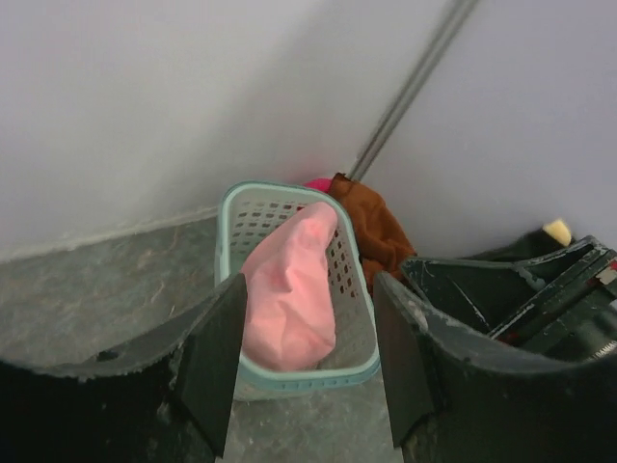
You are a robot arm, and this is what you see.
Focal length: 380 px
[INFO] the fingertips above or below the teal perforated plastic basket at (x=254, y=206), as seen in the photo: below
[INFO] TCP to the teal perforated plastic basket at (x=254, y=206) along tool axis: 31.2 centimetres
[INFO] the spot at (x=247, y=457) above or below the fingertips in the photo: below
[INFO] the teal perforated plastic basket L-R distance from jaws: 8.6 centimetres to the left
